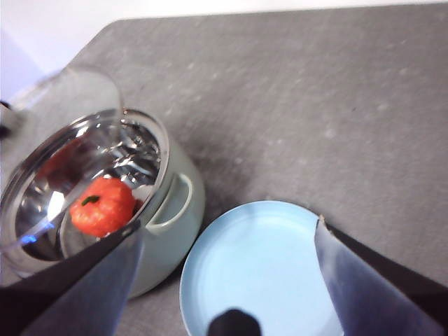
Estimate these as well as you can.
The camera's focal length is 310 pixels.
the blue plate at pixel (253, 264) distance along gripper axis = 21.0 cm
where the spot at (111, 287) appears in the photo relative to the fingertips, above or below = below
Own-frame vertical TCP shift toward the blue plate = down
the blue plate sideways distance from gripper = 3.0 cm right
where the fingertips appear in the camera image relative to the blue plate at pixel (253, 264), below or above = above
